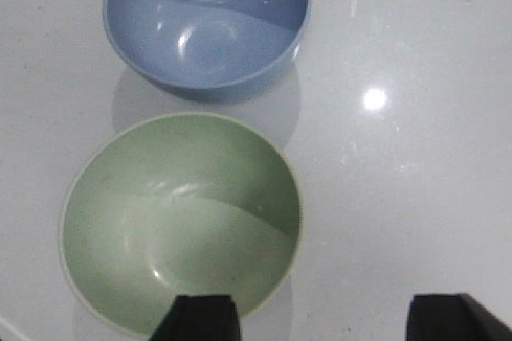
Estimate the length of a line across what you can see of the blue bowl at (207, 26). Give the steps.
True size: about 13.0 cm
Edge pixels: (105, 27), (303, 27)
Size in pixels = 303 - 105 = 198 px
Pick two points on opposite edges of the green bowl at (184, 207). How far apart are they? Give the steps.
True size: about 13.0 cm
Edge pixels: (61, 244), (298, 195)
Size in pixels = sqrt((298 - 61)^2 + (244 - 195)^2) = 242 px
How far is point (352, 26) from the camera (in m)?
0.403
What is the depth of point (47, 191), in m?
0.354
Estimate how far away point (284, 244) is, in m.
0.311
